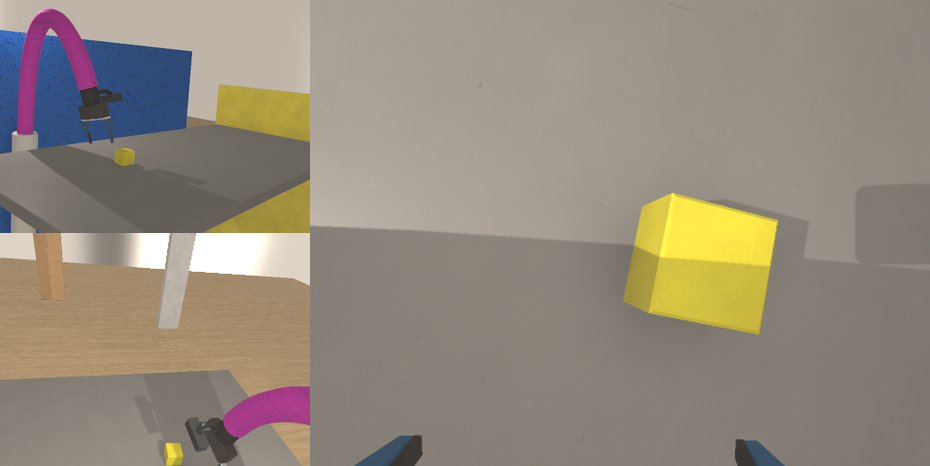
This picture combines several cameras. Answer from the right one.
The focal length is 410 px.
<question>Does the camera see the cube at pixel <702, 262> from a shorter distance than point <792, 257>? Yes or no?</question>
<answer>Yes</answer>
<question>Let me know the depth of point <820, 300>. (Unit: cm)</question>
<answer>19.9 cm</answer>
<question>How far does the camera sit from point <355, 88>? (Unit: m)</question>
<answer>0.160 m</answer>
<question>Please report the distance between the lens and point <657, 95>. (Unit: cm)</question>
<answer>18.7 cm</answer>
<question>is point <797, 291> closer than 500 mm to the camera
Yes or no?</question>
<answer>Yes</answer>
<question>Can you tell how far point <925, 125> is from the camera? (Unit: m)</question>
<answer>0.219 m</answer>
